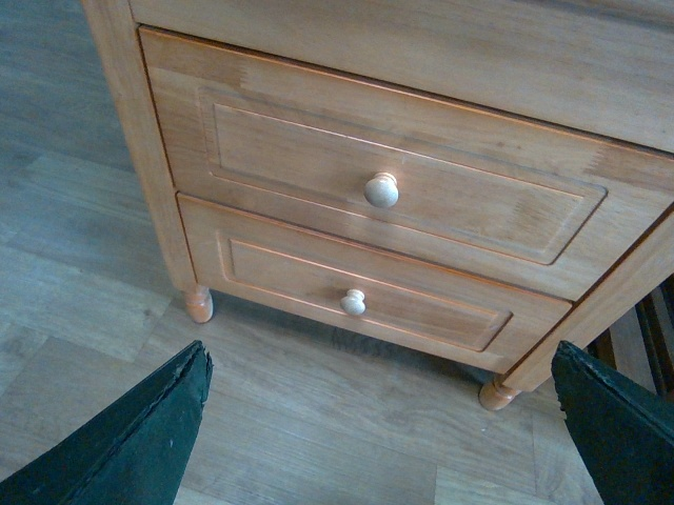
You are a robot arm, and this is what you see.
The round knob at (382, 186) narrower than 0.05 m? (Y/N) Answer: Y
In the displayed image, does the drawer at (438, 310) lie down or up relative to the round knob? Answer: down
